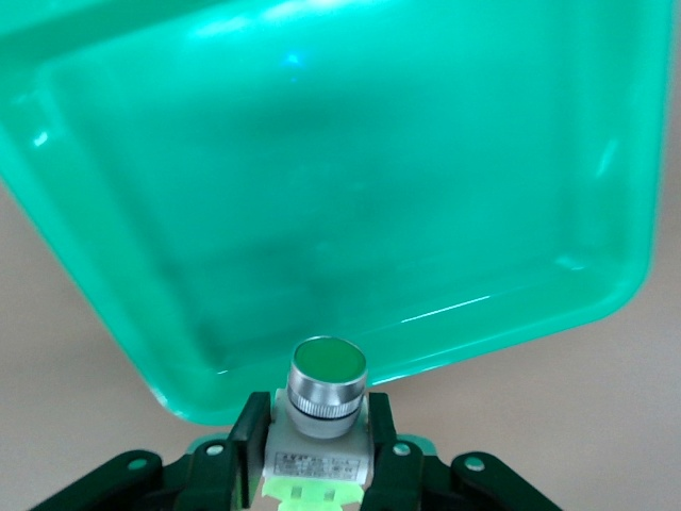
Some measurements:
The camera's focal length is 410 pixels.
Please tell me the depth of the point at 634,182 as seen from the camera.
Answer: 23.7 cm
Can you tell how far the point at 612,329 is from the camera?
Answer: 32.5 cm
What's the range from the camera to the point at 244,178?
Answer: 23.9 cm
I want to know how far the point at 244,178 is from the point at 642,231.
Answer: 24.3 cm
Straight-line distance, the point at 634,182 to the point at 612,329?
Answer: 14.1 cm
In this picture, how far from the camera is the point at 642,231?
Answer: 25.0 cm
